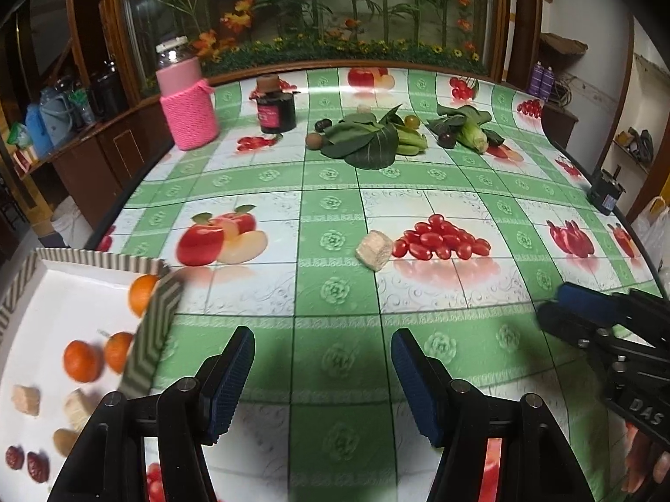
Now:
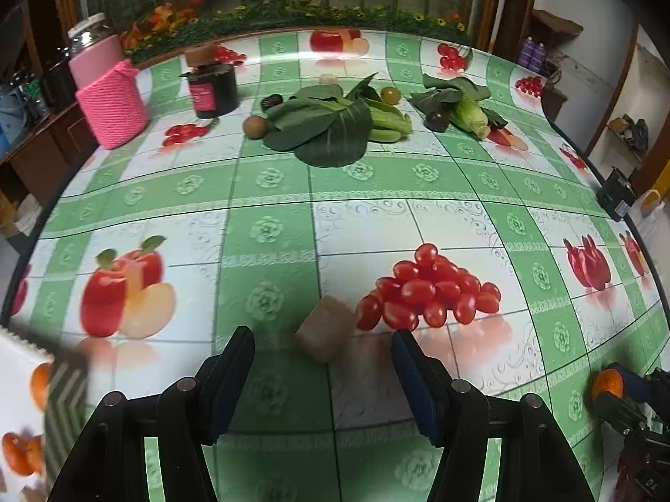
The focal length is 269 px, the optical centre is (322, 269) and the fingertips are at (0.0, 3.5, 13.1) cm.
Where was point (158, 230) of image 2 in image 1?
[247, 201]
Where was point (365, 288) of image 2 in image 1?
[397, 235]
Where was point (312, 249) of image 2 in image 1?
[362, 213]
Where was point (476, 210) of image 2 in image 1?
[472, 197]
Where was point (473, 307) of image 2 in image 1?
[470, 251]
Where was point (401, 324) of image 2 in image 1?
[420, 256]
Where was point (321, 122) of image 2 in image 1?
[363, 139]
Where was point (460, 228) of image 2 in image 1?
[460, 207]
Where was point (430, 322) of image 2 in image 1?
[440, 256]
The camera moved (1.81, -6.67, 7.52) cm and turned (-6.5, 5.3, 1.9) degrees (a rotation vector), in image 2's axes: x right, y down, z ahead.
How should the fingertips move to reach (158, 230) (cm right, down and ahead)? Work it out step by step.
Same point in image 1: (247, 201)
Lens distortion: large, but it mostly cancels out here
Corrected for the turn = (247, 201) rotated by (6.5, -5.3, -1.9) degrees = (213, 168)
Shift in y = 168 - 230 = -62 px
Pixels from centre = 168 - 269 = -101 px
Depth = (focal length * move down - pixels from centre * move ahead) / shift = (269 * (-6.67) - (-101) * 7.52) / (-62) = (-1794.23 - (-759.52)) / (-62) = -1034.71 / (-62) = 16.7 cm
Right of the camera ~ -11.9 cm
Down from the camera ~ -2.8 cm
Offset = (right, down, depth) - fingertips = (-11.9, -2.8, 16.7) - (0.0, 3.5, 13.1) = (-11.9, -6.3, 3.6) cm
Would closing now pinch that exact spot? no
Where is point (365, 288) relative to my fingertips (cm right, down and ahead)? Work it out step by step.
Same point in image 1: (397, 235)
Lens distortion: small
Corrected for the turn = (397, 235) rotated by (6.5, -5.3, -1.9) degrees = (370, 202)
Shift in y = 202 - 288 = -86 px
Pixels from centre = 202 - 269 = -67 px
Depth = (focal length * move down - pixels from centre * move ahead) / shift = (269 * (-6.67) - (-67) * 7.52) / (-86) = (-1794.23 - (-503.84)) / (-86) = -1290.39 / (-86) = 15.0 cm
Right of the camera = (x - centre x) * depth / focal length = (365 - 322) * 15.0 / 269 = 2.4 cm
Down from the camera = (y - centre y) * depth / focal length = (288 - 269) * 15.0 / 269 = 1.1 cm
Offset = (right, down, depth) - fingertips = (2.4, 1.1, 15.0) - (0.0, 3.5, 13.1) = (2.4, -2.4, 1.9) cm
Would closing now pinch that exact spot? no
